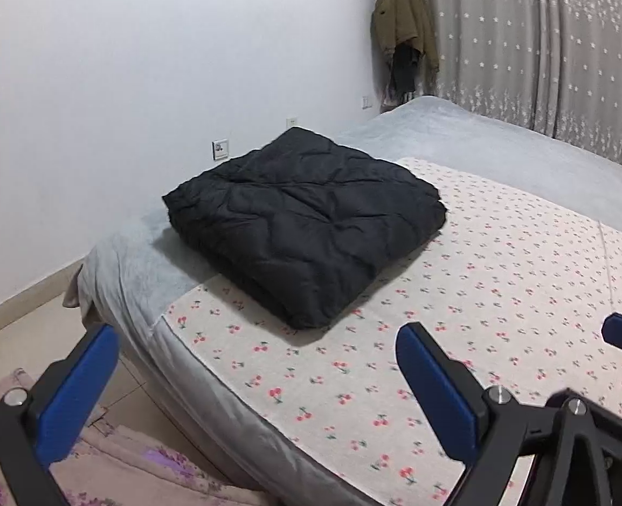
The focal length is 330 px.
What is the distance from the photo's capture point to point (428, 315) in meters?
0.387

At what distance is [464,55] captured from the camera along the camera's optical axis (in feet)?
7.023

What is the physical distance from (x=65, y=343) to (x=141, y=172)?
0.705 m

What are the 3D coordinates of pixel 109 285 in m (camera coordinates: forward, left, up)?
(0.412, 0.287, -0.051)

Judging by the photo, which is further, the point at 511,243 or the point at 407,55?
the point at 407,55

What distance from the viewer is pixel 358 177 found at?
46.2 centimetres

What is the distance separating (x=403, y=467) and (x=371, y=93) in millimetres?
2611

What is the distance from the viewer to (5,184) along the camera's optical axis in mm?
697

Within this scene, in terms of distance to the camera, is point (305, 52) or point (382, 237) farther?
point (305, 52)

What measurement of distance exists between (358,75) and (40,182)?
6.992 ft

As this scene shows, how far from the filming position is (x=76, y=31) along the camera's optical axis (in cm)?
69.5

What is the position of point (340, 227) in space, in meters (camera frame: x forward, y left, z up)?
(0.393, -0.035, 0.030)

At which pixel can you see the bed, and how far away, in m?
(512, 281), 0.435 m

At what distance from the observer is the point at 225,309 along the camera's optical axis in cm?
38.5

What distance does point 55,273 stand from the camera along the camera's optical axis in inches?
36.73

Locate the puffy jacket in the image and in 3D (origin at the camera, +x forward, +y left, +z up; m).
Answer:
(307, 222), at (0.387, 0.004, 0.036)

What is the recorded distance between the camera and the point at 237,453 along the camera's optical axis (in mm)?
301

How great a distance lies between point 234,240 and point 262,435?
213mm

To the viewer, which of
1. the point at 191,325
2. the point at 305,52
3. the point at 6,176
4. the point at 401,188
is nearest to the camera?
the point at 191,325
